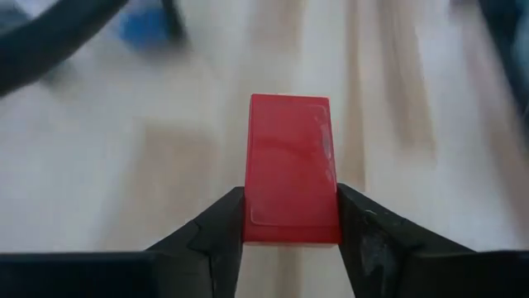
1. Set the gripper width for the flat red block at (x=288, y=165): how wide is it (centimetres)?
3.3
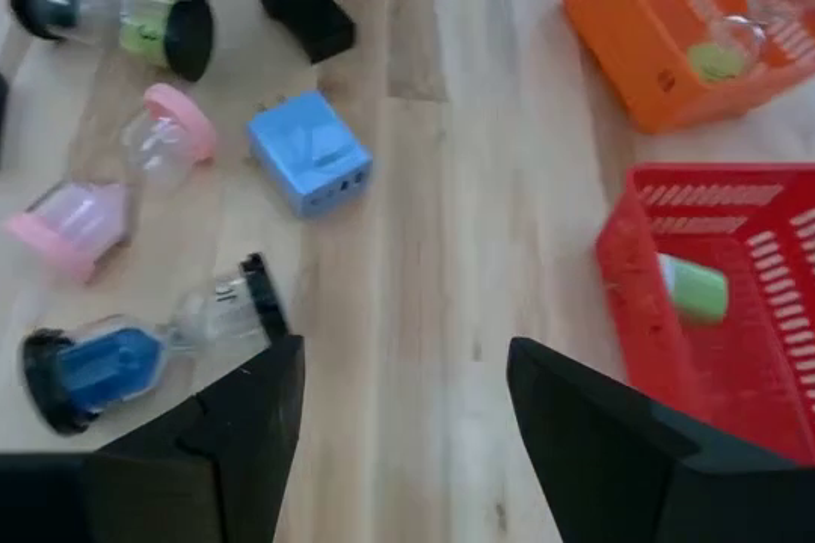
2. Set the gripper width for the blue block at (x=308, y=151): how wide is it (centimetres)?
4.8
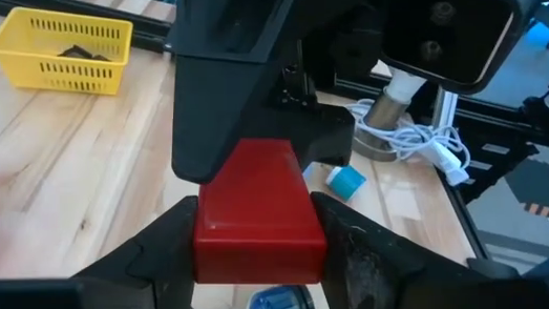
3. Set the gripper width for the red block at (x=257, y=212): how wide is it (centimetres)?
3.3
